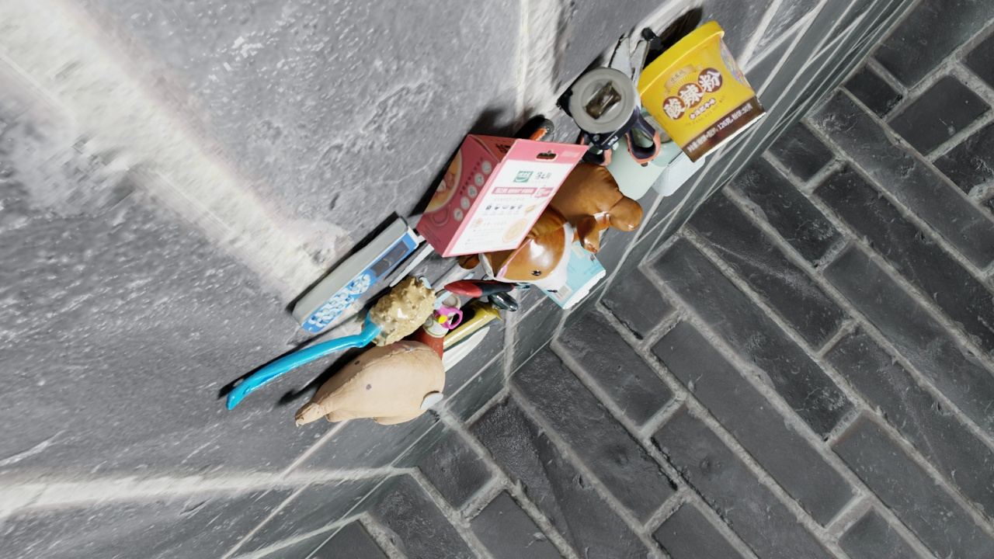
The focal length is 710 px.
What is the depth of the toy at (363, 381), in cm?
86.4
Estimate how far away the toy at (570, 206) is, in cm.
83.2
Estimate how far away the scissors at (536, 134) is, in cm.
71.4
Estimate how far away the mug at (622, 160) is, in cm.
89.8
